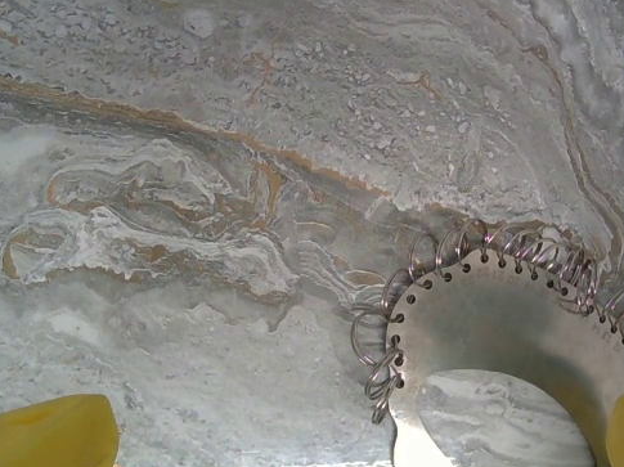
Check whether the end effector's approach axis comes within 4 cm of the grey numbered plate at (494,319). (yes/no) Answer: No.
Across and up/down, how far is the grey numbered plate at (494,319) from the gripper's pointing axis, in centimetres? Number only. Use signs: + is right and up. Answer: 6.1, -6.2
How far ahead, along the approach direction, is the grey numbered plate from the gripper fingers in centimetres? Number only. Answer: 12.2
